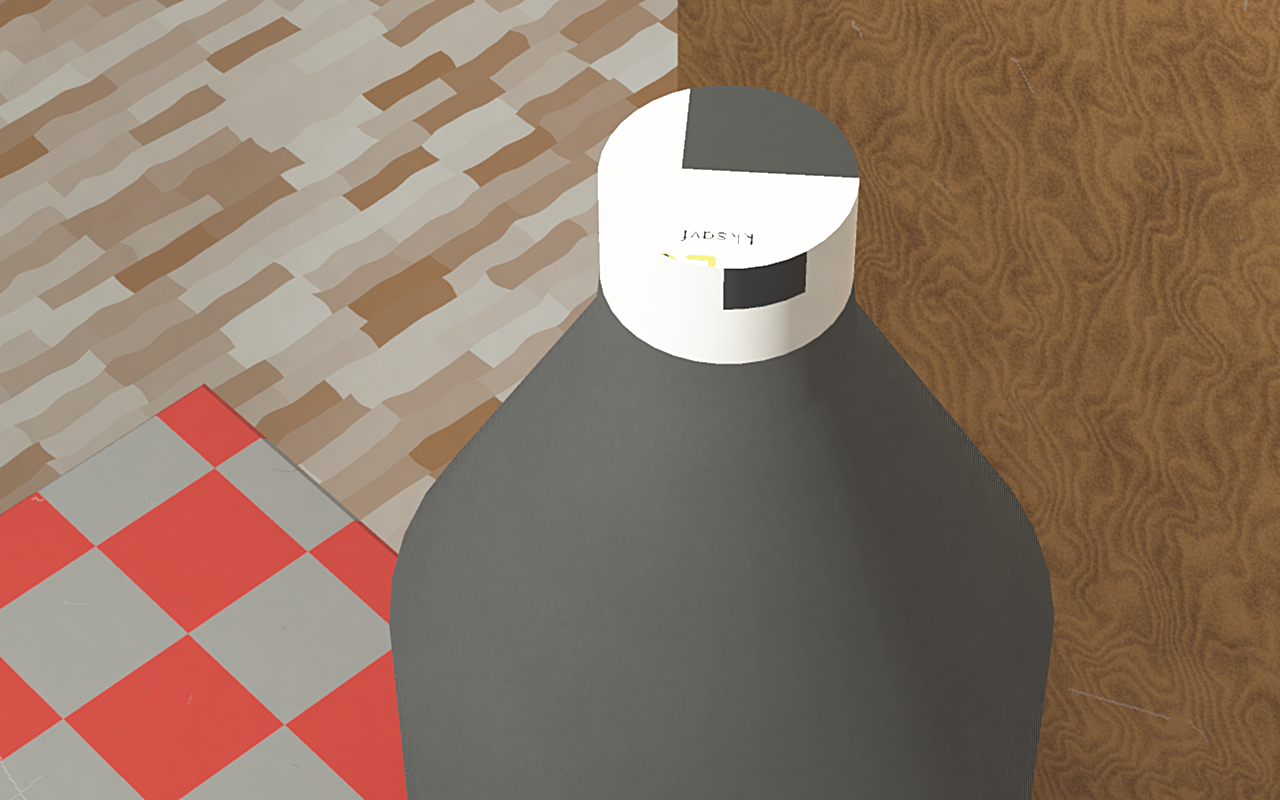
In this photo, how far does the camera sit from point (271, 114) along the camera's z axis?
214.0 centimetres

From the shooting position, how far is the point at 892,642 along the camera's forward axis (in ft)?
1.339

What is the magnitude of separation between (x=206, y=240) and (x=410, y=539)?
1643 mm

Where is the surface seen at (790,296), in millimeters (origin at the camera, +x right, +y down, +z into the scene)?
(17, -12, 379)

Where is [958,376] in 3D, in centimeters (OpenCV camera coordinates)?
(8.1, -0.6, 84.4)

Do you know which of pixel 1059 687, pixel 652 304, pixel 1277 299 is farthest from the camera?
pixel 1059 687

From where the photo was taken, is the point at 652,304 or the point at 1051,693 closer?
the point at 652,304

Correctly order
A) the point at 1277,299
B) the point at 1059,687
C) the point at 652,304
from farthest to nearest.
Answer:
the point at 1059,687 → the point at 1277,299 → the point at 652,304

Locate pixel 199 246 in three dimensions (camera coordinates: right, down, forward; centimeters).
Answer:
(-27.3, -9.5, 206.2)

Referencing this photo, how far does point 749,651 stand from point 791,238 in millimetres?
55

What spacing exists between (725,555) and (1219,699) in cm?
45.8

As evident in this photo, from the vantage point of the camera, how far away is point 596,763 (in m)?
0.410

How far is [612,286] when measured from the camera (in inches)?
15.25

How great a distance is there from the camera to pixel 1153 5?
708 millimetres

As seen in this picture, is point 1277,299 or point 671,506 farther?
point 1277,299

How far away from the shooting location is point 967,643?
417 mm

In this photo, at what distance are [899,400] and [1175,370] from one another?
0.375 meters

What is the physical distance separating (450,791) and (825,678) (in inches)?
2.18

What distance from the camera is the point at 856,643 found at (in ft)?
1.330

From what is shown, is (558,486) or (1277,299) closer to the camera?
(558,486)

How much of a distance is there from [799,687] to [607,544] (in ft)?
0.096

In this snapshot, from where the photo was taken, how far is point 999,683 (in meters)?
0.423

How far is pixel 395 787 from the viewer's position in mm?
704
